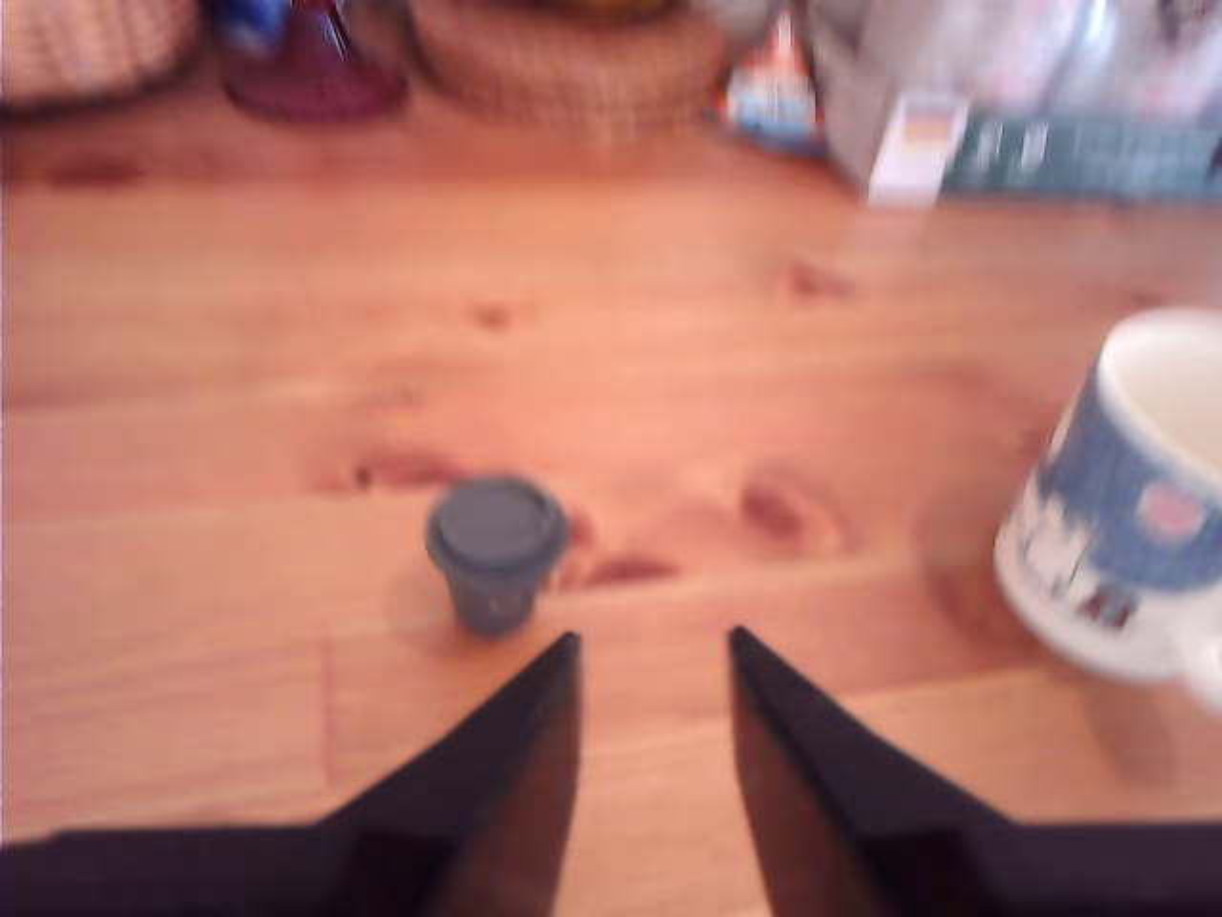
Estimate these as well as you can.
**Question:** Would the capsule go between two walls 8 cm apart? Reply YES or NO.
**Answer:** YES

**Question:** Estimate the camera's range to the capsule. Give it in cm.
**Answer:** around 21.4 cm

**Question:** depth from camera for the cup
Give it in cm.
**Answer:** around 22.7 cm

